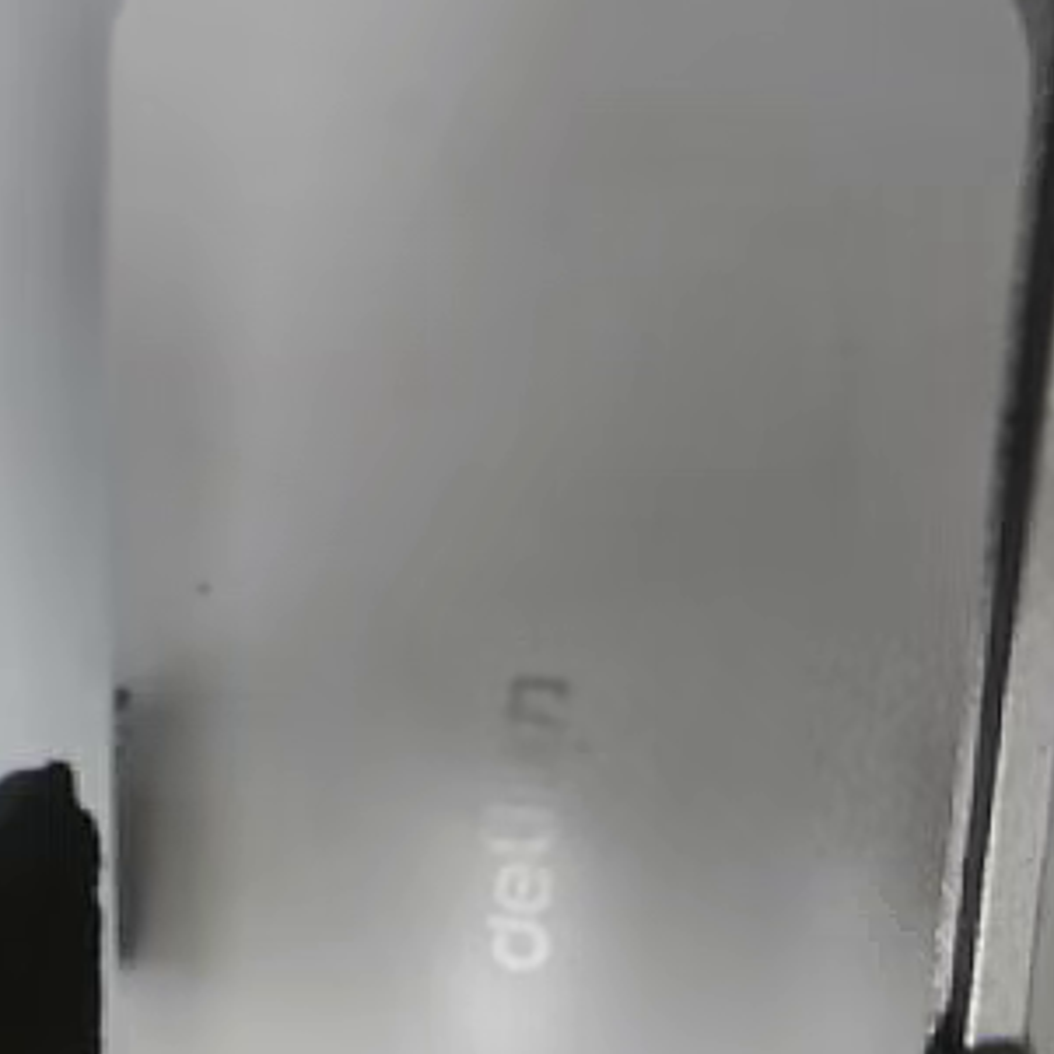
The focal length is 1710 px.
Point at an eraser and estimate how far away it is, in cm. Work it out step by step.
Pixel: (558, 439)
Opposite edges: (120, 625), (975, 625)
Size in pixels = 975 - 120 = 855 px
Physical size ~ 6.1 cm
Depth = focal length * physical size / size in pixels = 1710 * 6.1 / 855 = 12.2 cm
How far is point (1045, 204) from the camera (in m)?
0.14
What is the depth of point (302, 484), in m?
0.12
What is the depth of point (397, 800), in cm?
12.5
